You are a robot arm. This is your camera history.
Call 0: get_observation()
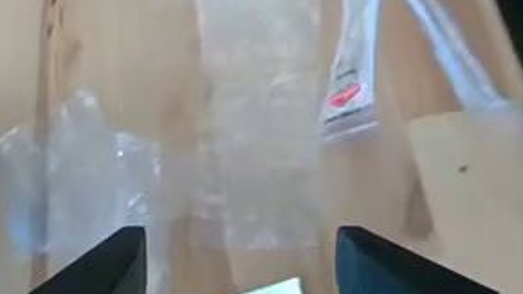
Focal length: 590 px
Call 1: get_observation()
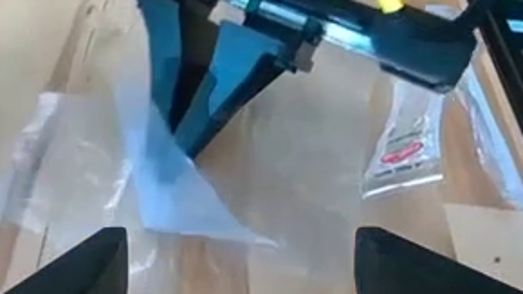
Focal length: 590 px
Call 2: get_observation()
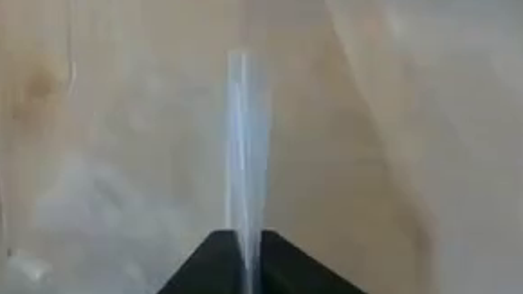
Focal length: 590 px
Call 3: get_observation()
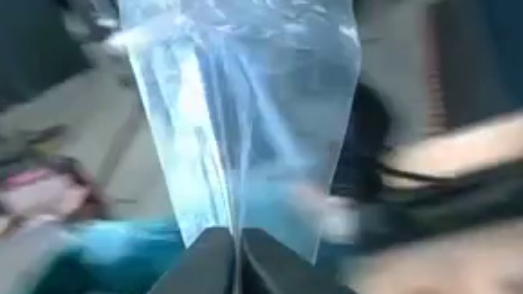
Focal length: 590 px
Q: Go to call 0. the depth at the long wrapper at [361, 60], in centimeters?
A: 28.8 cm
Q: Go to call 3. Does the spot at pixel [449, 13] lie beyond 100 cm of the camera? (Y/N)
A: Y
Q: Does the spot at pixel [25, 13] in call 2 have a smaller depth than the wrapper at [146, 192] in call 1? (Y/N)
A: Y
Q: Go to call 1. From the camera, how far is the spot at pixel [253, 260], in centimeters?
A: 23.2 cm
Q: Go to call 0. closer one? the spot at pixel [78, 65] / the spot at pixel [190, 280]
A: the spot at pixel [190, 280]
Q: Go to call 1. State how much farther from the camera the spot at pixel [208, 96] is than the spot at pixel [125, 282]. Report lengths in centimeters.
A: 14.4 cm
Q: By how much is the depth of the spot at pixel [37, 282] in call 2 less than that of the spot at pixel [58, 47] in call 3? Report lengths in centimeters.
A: 436.7 cm
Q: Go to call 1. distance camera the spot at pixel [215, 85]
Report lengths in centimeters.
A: 24.3 cm
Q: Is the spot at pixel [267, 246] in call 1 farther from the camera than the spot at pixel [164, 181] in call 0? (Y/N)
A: N
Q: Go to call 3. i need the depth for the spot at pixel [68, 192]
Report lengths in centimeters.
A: 274.2 cm
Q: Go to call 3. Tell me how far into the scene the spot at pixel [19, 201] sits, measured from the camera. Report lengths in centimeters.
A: 282.3 cm
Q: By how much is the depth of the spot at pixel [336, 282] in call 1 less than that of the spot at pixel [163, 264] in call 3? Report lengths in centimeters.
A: 6.0 cm
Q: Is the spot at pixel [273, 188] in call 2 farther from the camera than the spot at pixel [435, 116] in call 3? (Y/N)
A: N
